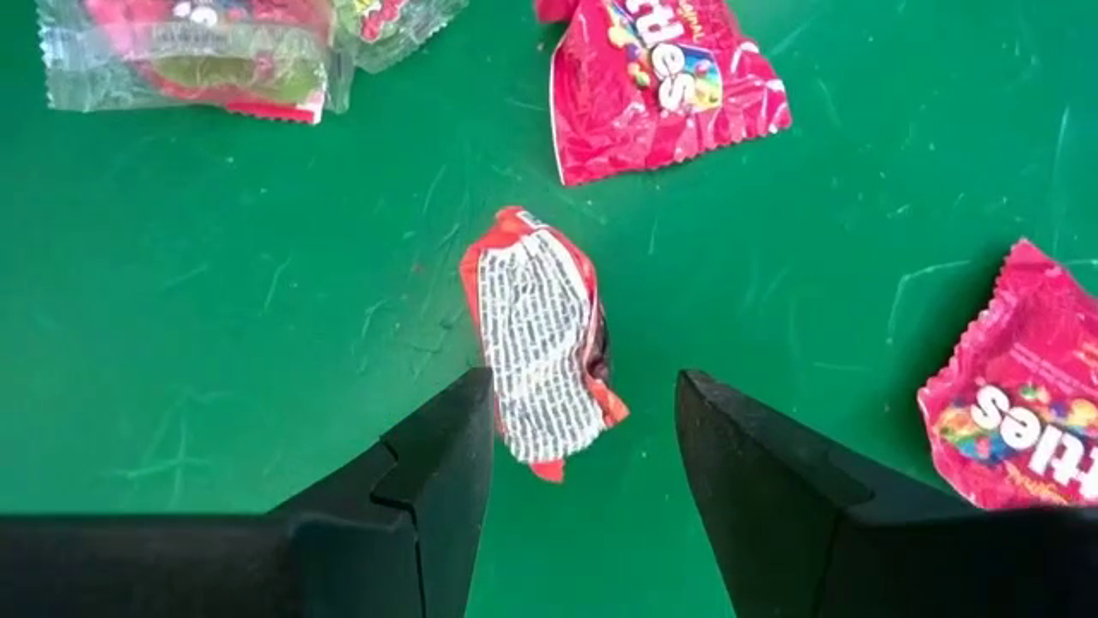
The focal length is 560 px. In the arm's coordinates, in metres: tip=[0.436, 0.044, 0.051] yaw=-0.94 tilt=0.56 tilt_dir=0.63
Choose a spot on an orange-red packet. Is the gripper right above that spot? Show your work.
Orange-red packet: pixel (536, 340)
Spot straight below the gripper: (589, 407)
Error right in the picture ≈ -0.013 m
Error up in the picture ≈ 0.017 m
Picture right, in the arm's axes = (cos(yaw), sin(yaw)) = (cos(-0.94), sin(-0.94)) = (0.590, -0.808)
Picture up, in the arm's axes = (-sin(yaw), cos(yaw)) = (0.808, 0.590)
Move = error right × picture right + error up × picture up = -0.013 × (0.590, -0.808) + 0.017 × (0.808, 0.590) = (0.006, 0.021) m
Target = tip + move = (0.436, 0.044) + (0.006, 0.021) = (0.442, 0.065) m
Length of the move = √(0.006² + 0.021²) = 0.022 m
Lined up (within 0.02 m)? 0.022 ≥ 0.02, so no
